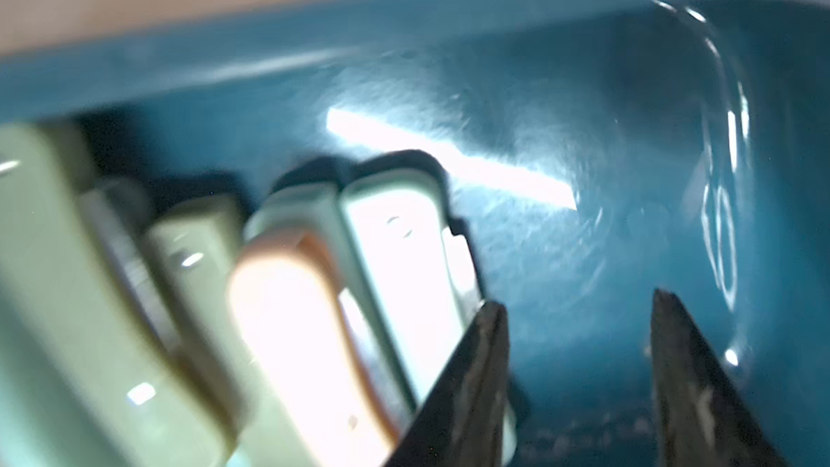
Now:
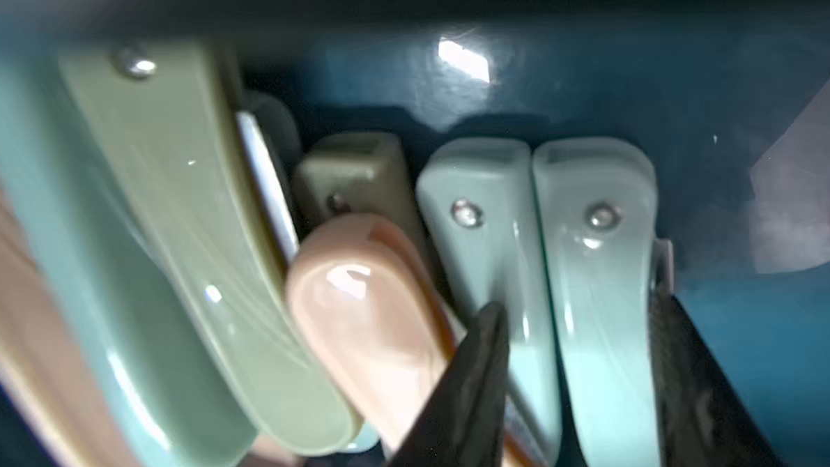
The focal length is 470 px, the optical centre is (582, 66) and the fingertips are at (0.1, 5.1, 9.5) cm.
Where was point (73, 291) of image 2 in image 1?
out of view
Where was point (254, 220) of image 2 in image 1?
[107, 284]
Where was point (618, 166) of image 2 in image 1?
[408, 185]
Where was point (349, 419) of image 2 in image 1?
[218, 446]
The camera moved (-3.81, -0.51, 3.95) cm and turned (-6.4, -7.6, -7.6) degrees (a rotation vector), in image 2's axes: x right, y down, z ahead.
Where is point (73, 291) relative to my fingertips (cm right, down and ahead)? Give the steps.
In image 1: out of view, so can't triangulate
Estimated depth: about 7.7 cm
Right of the camera: about -8.4 cm
Down from the camera: about 3.5 cm
From the fingertips = (right, down, depth) - fingertips = (-8.4, 3.5, 7.7) - (0.1, 5.1, 9.5) = (-8.5, -1.6, -1.8) cm
Between the fingers? no
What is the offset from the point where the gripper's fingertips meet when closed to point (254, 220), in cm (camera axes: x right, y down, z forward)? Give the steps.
In image 1: (107, 284)
Lens distortion: small, but non-square pixels can throw off triangulation
Estimated depth: about 8.0 cm
Right of the camera = (x - centre x) * depth / focal length = (254 - 582) * 8.0 / 470 = -5.6 cm
Down from the camera = (y - centre y) * depth / focal length = (220 - 66) * 8.0 / 470 = 2.6 cm
From the fingertips = (right, down, depth) - fingertips = (-5.6, 2.6, 8.0) - (0.1, 5.1, 9.5) = (-5.7, -2.5, -1.5) cm
Between the fingers? no
